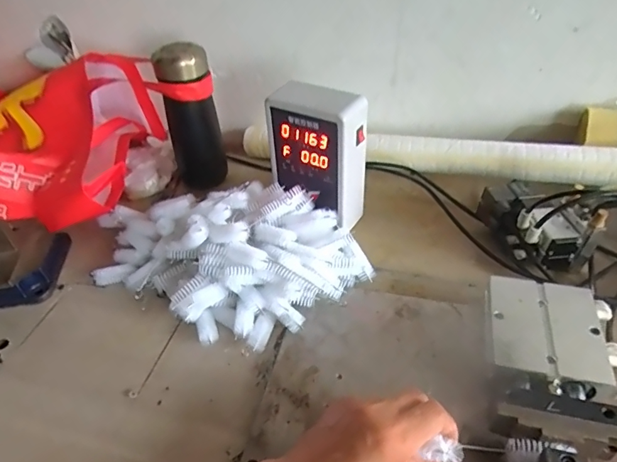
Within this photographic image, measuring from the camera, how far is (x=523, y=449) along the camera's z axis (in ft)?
1.198

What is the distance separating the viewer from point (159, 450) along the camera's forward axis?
1.353 feet

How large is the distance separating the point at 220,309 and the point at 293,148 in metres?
0.212

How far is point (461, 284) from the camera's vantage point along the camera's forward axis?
55.6 cm

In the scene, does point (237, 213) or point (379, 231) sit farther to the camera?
point (379, 231)

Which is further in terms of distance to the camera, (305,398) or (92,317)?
(92,317)

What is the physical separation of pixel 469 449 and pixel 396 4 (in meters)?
0.552

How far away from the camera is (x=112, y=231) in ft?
2.084

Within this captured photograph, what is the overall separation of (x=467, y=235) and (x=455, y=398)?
0.815 ft

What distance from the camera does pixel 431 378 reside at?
44.5 cm

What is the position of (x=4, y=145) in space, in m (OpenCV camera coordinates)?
(-0.469, -0.131, 0.716)

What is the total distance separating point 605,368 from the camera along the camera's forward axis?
39.9cm

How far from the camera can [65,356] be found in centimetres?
49.6

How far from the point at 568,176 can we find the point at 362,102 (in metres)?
0.298

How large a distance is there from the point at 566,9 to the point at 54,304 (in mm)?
731

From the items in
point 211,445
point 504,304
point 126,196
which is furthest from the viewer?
point 126,196

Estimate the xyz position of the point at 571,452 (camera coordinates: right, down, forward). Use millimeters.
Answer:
(196, 166, 347)

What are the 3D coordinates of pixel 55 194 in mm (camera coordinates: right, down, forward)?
(-343, -50, 629)

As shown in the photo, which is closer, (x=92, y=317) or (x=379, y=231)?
(x=92, y=317)

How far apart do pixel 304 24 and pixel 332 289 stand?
0.406 meters

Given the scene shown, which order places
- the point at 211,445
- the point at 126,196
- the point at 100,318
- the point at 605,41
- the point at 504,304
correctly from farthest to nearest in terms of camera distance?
the point at 126,196 → the point at 605,41 → the point at 100,318 → the point at 504,304 → the point at 211,445

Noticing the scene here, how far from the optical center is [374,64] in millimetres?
697

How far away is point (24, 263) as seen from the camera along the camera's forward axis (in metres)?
0.567
